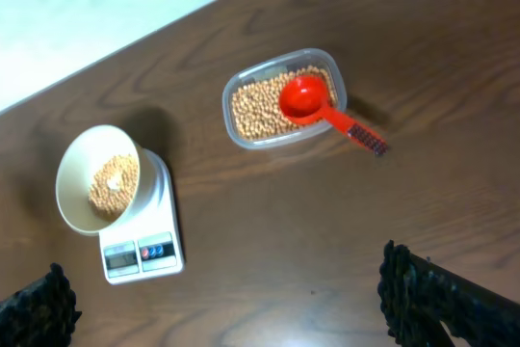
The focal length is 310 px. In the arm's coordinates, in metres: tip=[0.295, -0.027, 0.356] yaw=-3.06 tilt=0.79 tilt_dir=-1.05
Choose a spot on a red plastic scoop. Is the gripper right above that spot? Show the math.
Red plastic scoop: pixel (305, 105)
Going straight down, the gripper lands at: (325, 265)
Gap right in the picture ≈ -0.003 m
Gap up in the picture ≈ 0.207 m
Picture right, in the arm's axes = (cos(yaw), sin(yaw)) = (cos(-3.06), sin(-3.06)) = (-0.997, -0.082)
Picture up, in the arm's axes = (-sin(yaw), cos(yaw)) = (0.082, -0.997)
Move = gap right × picture right + gap up × picture up = -0.003 × (-0.997, -0.082) + 0.207 × (0.082, -0.997) = (0.020, -0.206) m
Target = tip + move = (0.295, -0.027) + (0.020, -0.206) = (0.315, -0.233) m
Length of the move = √(0.020² + (-0.206)²) = 0.207 m
Lined up (within 0.02 m)? 0.207 ≥ 0.02, so no
